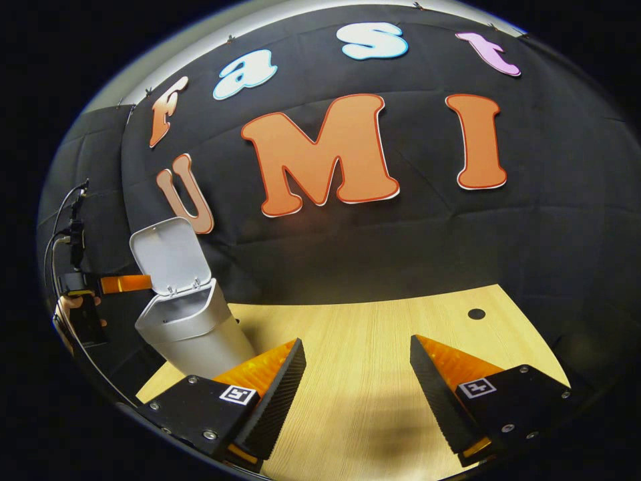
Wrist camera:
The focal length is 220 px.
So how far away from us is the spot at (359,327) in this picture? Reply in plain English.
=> 538 mm or so.
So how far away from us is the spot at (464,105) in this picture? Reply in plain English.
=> Its depth is about 345 mm.
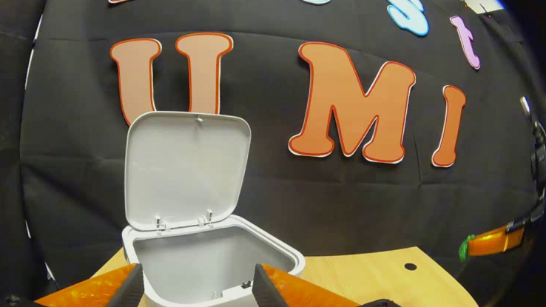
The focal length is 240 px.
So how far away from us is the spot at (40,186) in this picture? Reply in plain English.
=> 458 mm or so.
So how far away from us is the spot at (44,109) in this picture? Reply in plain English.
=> Its depth is about 426 mm.
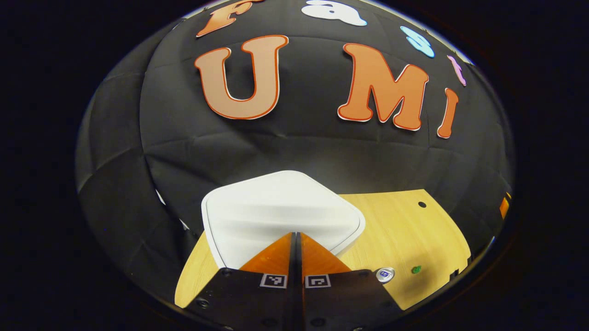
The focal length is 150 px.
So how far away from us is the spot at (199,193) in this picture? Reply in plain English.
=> 599 mm or so.
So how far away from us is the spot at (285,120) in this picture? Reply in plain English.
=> Its depth is about 436 mm.
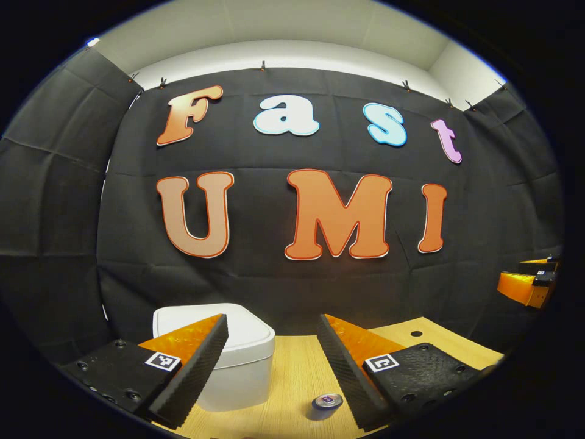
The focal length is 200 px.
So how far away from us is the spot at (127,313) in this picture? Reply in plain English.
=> 525 mm or so.
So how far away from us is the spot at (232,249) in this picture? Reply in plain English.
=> Its depth is about 628 mm.
